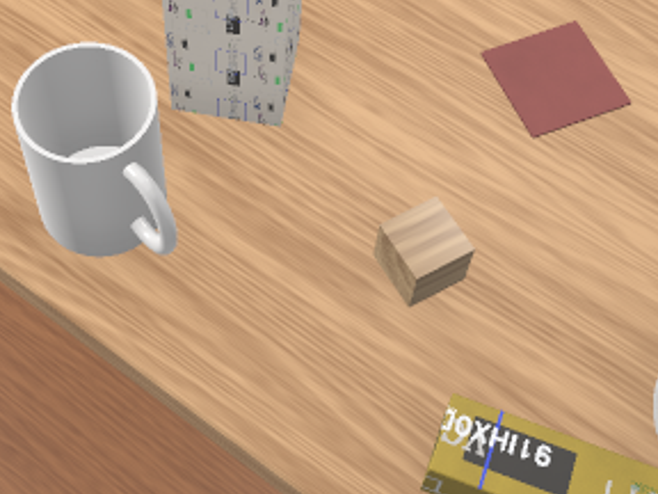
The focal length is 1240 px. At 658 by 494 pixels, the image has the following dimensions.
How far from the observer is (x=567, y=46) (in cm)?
82.7

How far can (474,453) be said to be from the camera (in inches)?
26.03

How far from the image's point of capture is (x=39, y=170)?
2.171 feet

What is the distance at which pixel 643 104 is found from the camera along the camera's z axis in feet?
2.67

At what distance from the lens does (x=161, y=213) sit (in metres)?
0.66

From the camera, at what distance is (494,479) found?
0.66 meters

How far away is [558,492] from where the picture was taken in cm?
65.5
